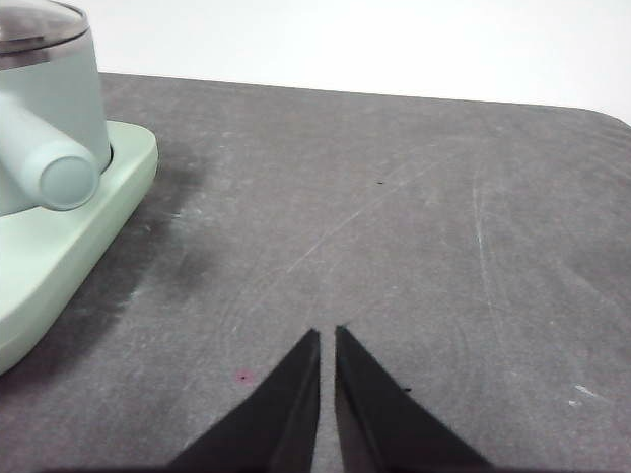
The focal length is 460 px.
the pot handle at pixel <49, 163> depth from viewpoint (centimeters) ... 19.2
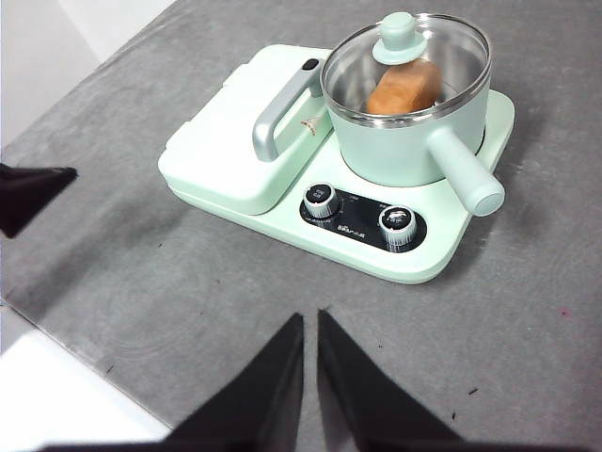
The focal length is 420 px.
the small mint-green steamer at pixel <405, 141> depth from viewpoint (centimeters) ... 37.5
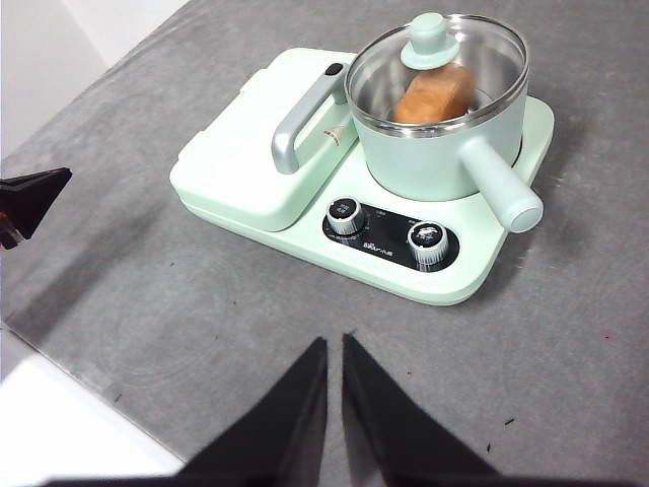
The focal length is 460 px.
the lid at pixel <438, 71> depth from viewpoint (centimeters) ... 39.9
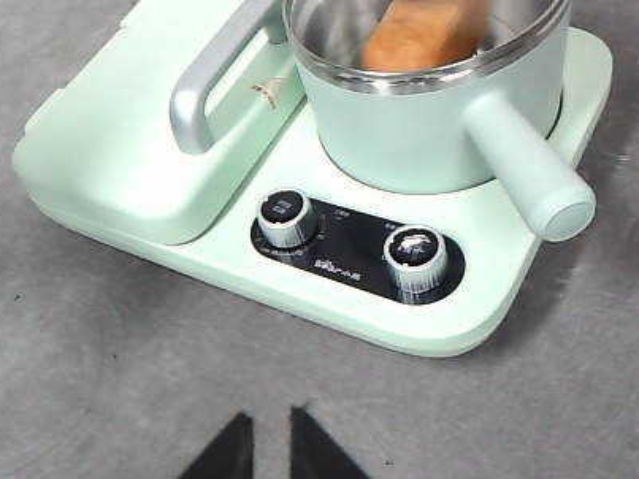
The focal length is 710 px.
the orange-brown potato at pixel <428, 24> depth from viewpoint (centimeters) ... 40.2
